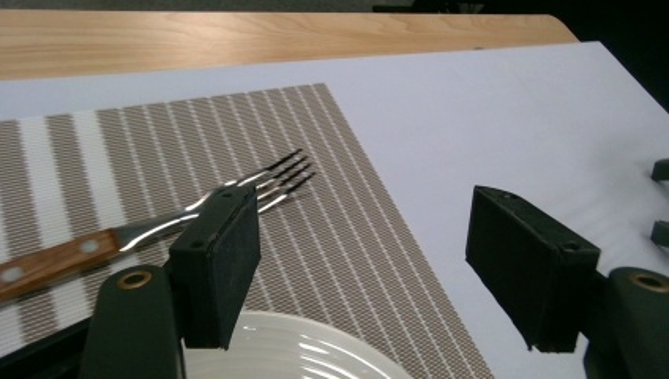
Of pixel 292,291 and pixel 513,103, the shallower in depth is pixel 292,291.
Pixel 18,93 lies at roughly 182 millimeters from the camera.
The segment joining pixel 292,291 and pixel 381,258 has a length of 59 millimeters.
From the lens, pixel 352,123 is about 254 millimeters away.
